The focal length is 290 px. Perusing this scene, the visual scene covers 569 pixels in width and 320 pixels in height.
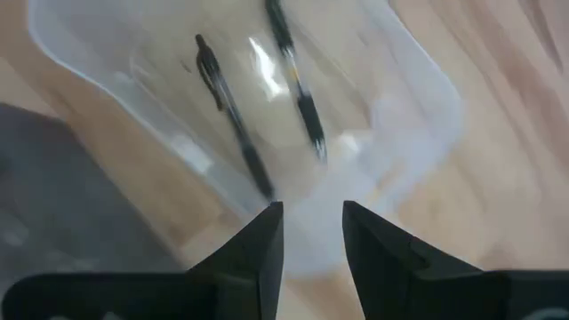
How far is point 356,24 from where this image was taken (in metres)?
0.230

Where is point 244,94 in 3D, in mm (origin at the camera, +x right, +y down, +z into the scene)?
(-31, -52, 221)

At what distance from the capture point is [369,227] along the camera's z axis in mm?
81

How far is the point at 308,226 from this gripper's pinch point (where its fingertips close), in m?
0.134

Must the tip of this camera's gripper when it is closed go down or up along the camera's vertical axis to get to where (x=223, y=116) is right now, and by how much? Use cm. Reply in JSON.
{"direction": "up", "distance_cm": 5.3}

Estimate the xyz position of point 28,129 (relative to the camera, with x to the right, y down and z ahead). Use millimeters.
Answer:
(-183, -23, 203)

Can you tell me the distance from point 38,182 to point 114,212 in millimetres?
56

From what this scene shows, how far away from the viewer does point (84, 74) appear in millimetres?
207

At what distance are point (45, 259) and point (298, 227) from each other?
19.1 centimetres

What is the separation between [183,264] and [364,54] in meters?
0.222

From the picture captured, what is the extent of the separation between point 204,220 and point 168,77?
0.367 feet

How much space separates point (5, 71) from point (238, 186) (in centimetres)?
18.1

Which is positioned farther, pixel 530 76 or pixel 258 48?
pixel 530 76

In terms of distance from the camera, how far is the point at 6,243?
20.8cm

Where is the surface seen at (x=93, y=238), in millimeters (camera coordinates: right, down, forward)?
(-144, 58, 215)

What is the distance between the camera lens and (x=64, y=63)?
0.203 meters

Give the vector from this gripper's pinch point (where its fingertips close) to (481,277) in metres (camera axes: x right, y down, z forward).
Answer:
(0.017, -0.002, -0.069)

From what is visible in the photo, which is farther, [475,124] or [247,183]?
[475,124]

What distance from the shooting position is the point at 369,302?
0.080 meters

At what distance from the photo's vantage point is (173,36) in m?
0.210

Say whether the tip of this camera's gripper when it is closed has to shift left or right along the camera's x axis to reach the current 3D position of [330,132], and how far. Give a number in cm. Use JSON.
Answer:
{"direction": "right", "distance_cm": 2.6}

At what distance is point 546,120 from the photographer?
10.34 inches

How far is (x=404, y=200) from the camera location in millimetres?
247

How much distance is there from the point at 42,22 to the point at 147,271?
0.195m
